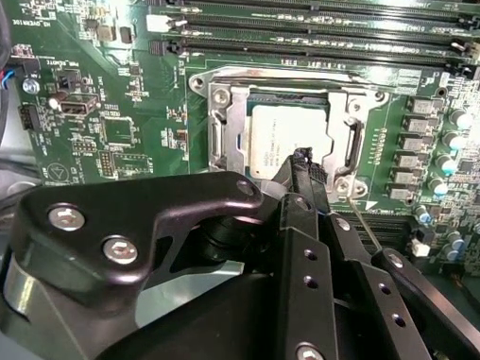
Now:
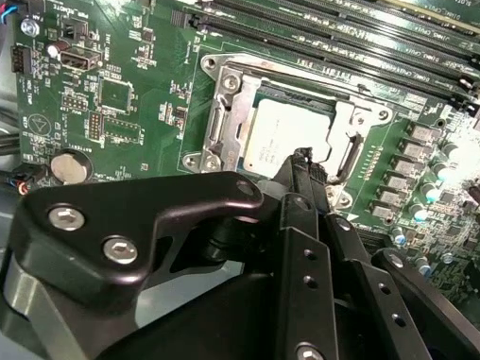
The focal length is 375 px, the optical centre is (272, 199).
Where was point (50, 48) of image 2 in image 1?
[51, 101]
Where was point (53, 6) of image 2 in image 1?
[46, 62]
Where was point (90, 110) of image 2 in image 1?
[99, 149]
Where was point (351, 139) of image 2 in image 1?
[351, 127]
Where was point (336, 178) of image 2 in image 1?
[346, 168]
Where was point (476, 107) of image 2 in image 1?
[473, 68]
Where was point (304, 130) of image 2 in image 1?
[303, 128]
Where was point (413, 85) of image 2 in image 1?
[403, 60]
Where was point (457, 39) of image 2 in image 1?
[439, 2]
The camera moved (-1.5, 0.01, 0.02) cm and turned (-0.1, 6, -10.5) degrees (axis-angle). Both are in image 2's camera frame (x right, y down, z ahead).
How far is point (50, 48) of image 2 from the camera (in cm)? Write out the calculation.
Match in image 1: (51, 101)
Lens distortion: small
Without the rotation = (51, 101) rotated by (0.1, -6, 10.5) degrees = (18, 48)
Disparity in x = 18 - 50 = -32 px
Pixels from centre = 18 - 272 = -254 px
Depth = (focal length · move right - pixels from centre · move ahead) / disparity = (375 · (-1.5) - (-254) · 0.02) / (-32) = (-562.5 - (-5.08)) / (-32) = -557.42 / (-32) = 17.4 cm
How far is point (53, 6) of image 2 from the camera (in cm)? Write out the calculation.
Match in image 1: (46, 62)
Lens distortion: small
Without the rotation = (46, 62) rotated by (0.1, -6, 10.5) degrees = (21, 6)
Disparity in x = 21 - 53 = -32 px
Pixels from centre = 21 - 272 = -251 px
Depth = (focal length · move right - pixels from centre · move ahead) / disparity = (375 · (-1.5) - (-251) · 0.02) / (-32) = (-562.5 - (-5.02)) / (-32) = -557.48 / (-32) = 17.4 cm
